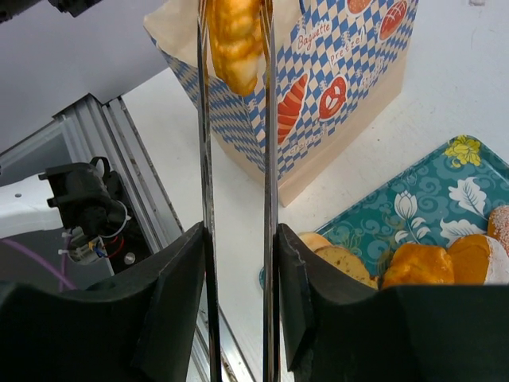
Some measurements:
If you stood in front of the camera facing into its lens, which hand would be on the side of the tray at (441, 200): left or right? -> left
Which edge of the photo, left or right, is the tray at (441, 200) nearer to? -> right
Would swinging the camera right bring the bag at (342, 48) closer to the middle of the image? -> yes
